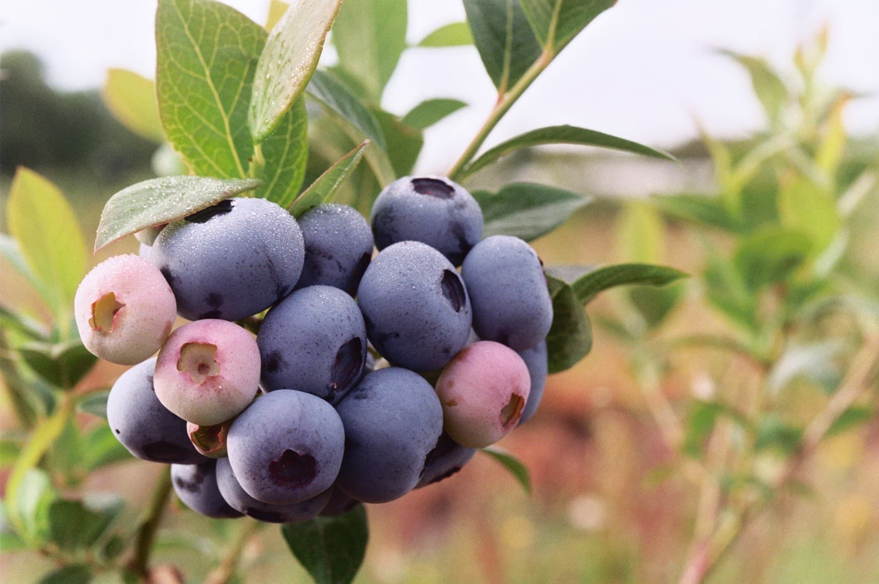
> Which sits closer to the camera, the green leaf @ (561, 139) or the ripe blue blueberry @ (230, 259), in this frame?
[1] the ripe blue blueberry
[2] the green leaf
[1] the ripe blue blueberry
